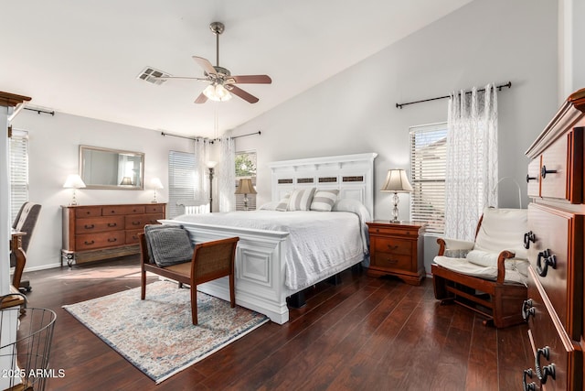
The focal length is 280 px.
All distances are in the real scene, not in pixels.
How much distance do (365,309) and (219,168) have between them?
4587 millimetres

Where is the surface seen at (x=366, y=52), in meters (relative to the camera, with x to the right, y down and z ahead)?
(1.13, -2.16, 4.19)

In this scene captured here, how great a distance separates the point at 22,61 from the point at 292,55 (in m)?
3.28

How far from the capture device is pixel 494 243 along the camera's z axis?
2.84 m

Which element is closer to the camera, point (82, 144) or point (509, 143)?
point (509, 143)

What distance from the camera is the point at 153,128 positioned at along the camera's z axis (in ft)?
18.3

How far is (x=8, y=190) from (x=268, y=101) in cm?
437

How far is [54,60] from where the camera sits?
3318 mm

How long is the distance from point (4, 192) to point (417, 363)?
2.57 m

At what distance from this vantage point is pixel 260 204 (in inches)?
226

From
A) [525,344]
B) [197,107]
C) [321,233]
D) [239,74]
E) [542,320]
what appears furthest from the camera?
[197,107]

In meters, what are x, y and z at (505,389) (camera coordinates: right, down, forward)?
(1.25, 1.14, 1.63)

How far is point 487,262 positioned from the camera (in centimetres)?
258

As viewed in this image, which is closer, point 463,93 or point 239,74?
point 463,93

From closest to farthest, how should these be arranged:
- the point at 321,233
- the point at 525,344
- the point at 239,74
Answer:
the point at 525,344 → the point at 321,233 → the point at 239,74

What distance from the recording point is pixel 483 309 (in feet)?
8.97

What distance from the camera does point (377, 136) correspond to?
4.23 metres

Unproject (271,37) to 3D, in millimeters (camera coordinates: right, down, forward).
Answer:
(-261, -2006, 3508)

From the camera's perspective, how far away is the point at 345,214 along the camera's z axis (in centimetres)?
376

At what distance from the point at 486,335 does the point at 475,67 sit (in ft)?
10.0

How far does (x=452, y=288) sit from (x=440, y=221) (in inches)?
47.7

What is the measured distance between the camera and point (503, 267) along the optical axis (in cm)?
235

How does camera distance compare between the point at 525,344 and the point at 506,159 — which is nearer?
the point at 525,344
